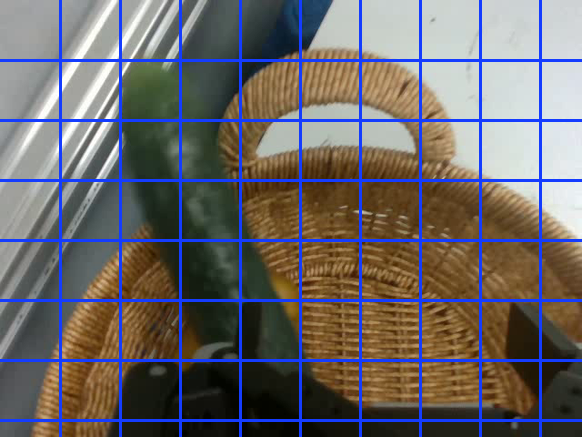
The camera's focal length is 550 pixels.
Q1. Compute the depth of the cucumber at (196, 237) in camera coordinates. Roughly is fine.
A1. 22 cm

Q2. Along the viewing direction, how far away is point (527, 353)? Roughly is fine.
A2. 16 cm

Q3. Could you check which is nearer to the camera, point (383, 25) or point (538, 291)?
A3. Point (538, 291)

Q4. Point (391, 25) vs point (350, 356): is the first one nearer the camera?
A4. No

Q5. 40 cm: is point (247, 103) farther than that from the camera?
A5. No

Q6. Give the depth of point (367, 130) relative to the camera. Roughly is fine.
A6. 35 cm

